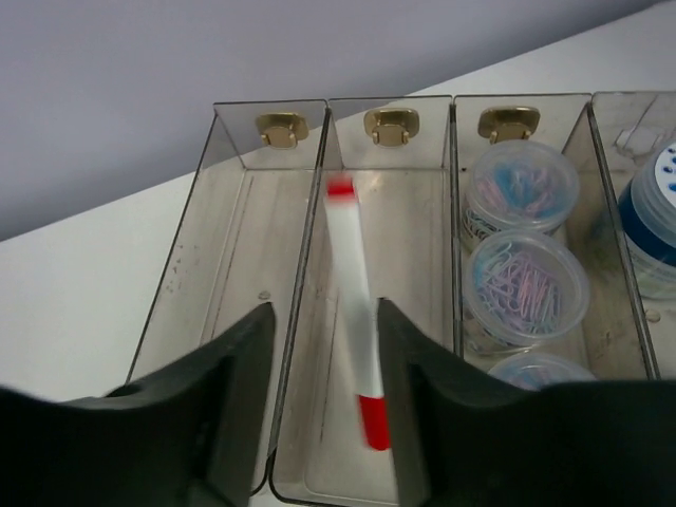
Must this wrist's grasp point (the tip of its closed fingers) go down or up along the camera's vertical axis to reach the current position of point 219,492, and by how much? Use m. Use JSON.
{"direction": "down", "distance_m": 0.028}

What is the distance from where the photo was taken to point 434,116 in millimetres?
271

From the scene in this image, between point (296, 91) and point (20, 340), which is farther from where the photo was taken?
point (296, 91)

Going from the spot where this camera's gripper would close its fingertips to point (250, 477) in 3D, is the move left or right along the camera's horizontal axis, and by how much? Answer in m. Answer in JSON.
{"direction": "left", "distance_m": 0.018}

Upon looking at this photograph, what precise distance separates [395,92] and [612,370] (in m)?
0.278

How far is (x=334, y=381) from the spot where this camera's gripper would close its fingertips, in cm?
10.9

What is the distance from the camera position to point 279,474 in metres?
0.179

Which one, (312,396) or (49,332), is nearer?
(312,396)

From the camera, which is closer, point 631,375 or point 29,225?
point 631,375

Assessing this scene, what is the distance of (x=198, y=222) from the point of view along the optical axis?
10.27 inches

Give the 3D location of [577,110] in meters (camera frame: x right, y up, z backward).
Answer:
(0.144, 0.089, -0.251)

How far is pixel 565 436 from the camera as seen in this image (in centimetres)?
3.2

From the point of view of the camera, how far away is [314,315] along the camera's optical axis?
0.793 feet

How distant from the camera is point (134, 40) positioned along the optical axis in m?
0.273

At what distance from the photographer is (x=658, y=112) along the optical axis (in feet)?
0.801

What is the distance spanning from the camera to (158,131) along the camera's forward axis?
0.331 metres

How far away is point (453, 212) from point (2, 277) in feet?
1.091

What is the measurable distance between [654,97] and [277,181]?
24.8 cm

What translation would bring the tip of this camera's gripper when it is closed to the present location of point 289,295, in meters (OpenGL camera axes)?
(-0.028, -0.006, -0.127)

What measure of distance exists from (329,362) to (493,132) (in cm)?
18.3

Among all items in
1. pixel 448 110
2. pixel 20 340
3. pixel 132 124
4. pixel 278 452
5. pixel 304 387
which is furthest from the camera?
pixel 132 124

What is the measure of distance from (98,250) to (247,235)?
11.9cm

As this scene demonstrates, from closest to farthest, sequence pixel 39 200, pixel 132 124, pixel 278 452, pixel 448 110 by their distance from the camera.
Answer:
1. pixel 278 452
2. pixel 448 110
3. pixel 132 124
4. pixel 39 200

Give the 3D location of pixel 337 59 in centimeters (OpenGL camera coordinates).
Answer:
(-0.2, 15.6, -33.0)

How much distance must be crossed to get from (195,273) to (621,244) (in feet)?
0.771

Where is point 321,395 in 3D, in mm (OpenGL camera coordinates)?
(-11, -80, -241)

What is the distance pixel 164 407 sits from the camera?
0.060 meters
